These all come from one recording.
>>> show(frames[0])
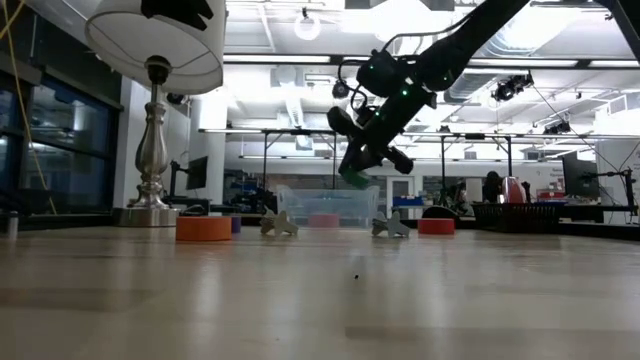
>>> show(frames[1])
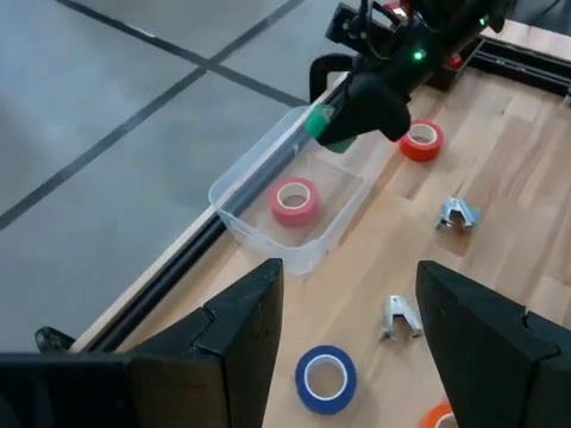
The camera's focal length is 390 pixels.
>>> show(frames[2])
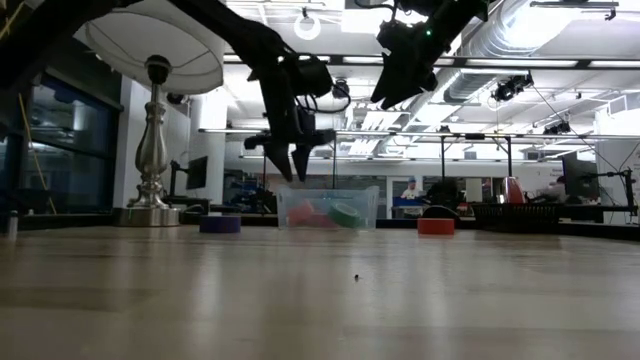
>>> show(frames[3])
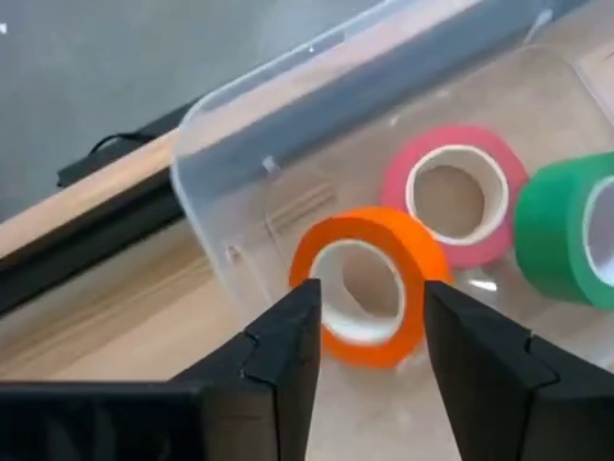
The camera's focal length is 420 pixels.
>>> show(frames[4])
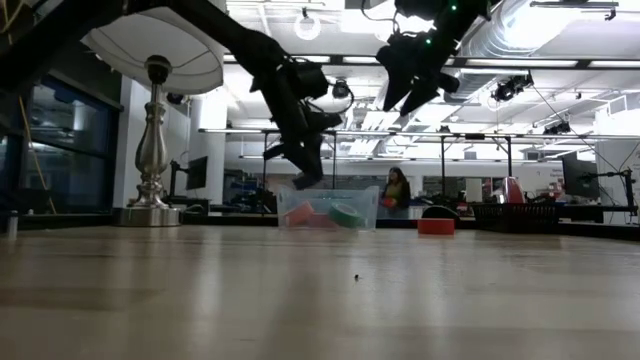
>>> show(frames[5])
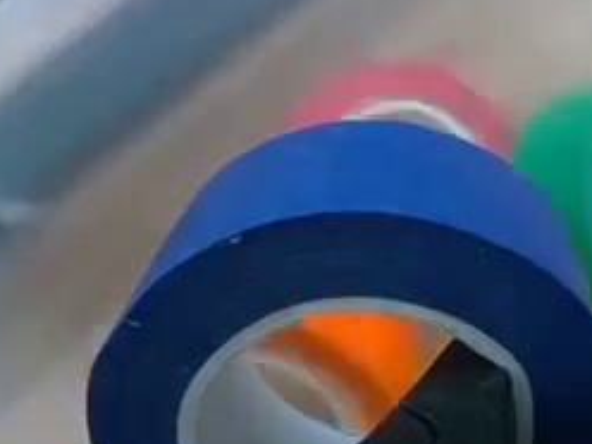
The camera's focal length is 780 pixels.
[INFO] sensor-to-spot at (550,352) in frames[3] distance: 6.5 cm.
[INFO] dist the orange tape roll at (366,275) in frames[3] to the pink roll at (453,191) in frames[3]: 5.5 cm.
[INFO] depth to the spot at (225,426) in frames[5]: 9.6 cm.
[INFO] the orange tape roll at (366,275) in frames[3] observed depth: 18.1 cm.
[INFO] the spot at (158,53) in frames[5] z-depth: 18.8 cm.
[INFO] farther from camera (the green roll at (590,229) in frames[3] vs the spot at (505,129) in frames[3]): The spot at (505,129) in frames[3].
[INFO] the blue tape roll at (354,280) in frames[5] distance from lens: 7.8 cm.
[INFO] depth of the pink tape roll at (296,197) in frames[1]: 51.3 cm.
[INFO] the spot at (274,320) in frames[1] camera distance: 9.1 cm.
